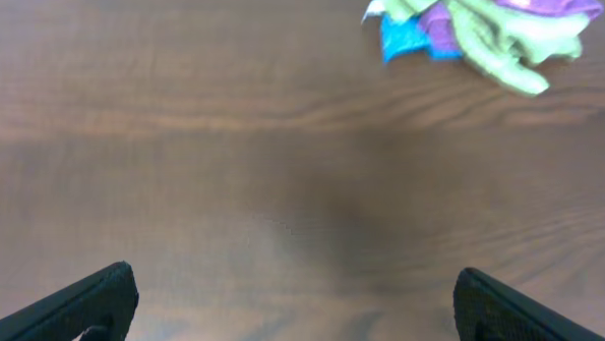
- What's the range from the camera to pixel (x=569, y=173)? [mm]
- 343 millimetres
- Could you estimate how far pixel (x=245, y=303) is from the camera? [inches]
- 10.4 inches
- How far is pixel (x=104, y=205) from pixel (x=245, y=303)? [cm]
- 15.8 centimetres
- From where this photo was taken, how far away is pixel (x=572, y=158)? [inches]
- 13.8 inches
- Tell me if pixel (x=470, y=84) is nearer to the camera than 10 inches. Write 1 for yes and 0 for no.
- 0
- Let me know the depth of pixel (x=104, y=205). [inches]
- 11.6 inches
